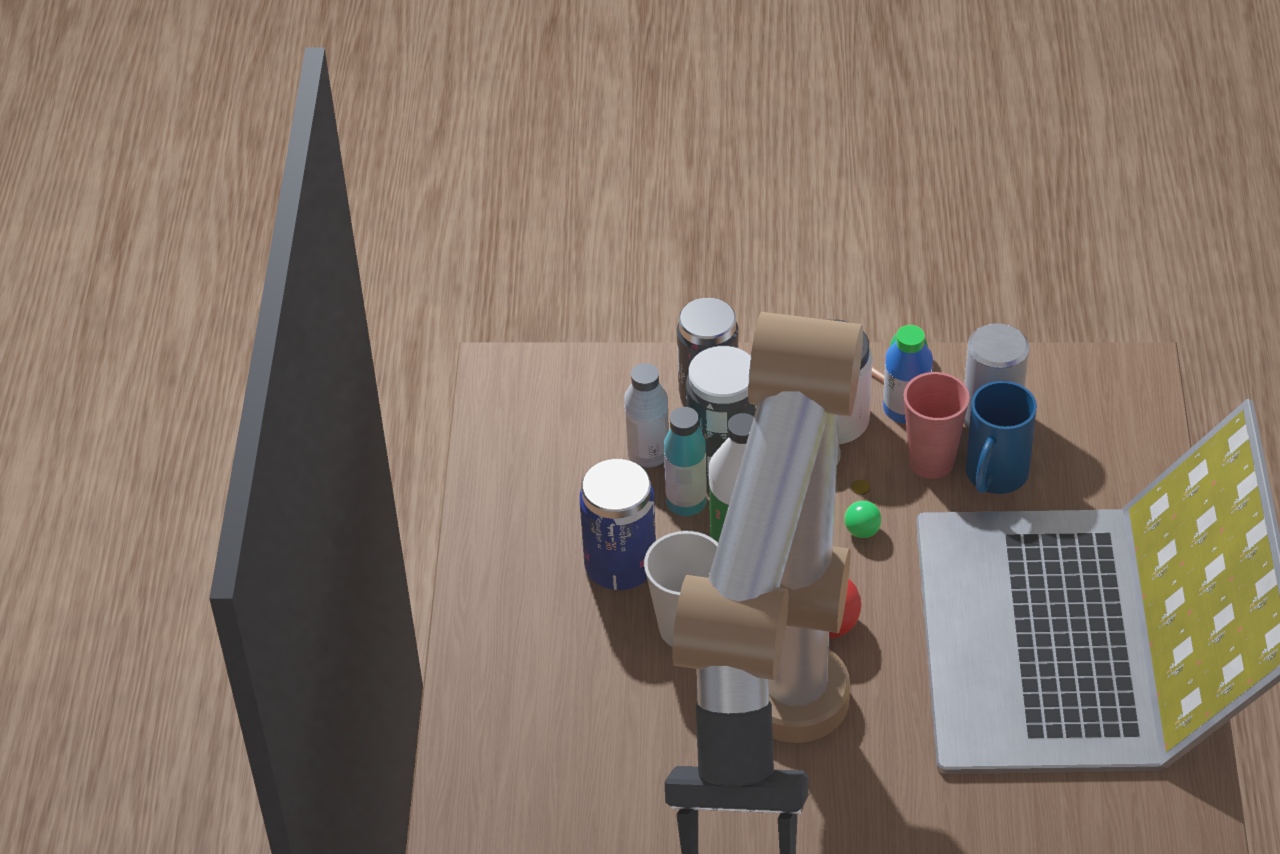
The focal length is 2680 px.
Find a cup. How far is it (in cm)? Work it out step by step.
Location: (934, 422)
Endpoints: (936, 372), (936, 477)
Size in the image = 477 - 372 = 105 px
Real size ≈ 11.6 cm
Distance = focal length × real size / size in the image = 2680 × 11.6 / 105 = 296.1 cm
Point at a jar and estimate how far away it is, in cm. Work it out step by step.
Location: (617, 523)
Endpoints: (613, 459), (623, 589)
Size in the image = √((623 - 613)² + (589 - 459)²) = 130 px
Real size ≈ 14.3 cm
Distance = focal length × real size / size in the image = 2680 × 14.3 / 130 = 294.8 cm
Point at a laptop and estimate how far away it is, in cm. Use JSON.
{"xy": [1105, 618], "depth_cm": 277.5}
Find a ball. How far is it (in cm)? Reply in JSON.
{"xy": [862, 519], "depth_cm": 284.4}
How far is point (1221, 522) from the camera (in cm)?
270.6
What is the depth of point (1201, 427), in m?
3.865
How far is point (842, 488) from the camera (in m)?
2.920
